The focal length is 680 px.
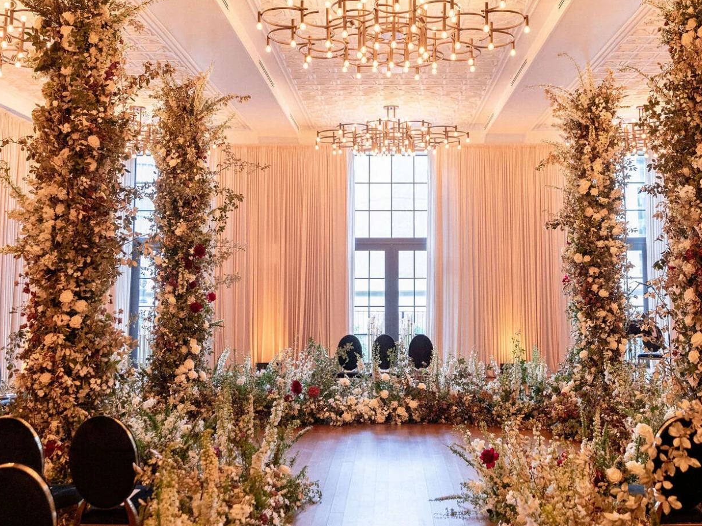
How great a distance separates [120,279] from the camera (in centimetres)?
1248

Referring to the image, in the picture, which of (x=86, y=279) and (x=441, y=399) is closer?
(x=86, y=279)

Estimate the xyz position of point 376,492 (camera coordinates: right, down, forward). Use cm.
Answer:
(23, 196, 587)

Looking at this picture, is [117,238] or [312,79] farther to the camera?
[312,79]

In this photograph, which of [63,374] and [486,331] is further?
[486,331]

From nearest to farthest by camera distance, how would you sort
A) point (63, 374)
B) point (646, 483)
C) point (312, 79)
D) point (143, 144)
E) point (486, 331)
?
point (646, 483) → point (63, 374) → point (143, 144) → point (312, 79) → point (486, 331)

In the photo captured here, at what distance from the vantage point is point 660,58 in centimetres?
827

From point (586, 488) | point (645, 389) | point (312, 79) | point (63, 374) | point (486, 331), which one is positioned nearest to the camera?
point (586, 488)

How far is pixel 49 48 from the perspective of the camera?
4576 millimetres

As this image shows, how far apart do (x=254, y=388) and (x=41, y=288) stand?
420 cm

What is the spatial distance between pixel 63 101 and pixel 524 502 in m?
3.76

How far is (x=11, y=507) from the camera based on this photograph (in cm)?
281

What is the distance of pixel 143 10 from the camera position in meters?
6.31

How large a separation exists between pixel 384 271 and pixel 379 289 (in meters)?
0.33

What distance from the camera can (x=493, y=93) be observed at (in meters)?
9.79

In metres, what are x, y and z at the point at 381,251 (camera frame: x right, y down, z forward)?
(0.57, -0.21, 12.59)

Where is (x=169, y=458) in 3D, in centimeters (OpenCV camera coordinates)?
(-88, 95, 342)

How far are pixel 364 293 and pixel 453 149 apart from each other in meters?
3.07

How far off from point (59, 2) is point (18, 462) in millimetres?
2882

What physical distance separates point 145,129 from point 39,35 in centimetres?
605

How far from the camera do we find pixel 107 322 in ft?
15.6

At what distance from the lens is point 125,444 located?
393 centimetres

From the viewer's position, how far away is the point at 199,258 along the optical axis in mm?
6918
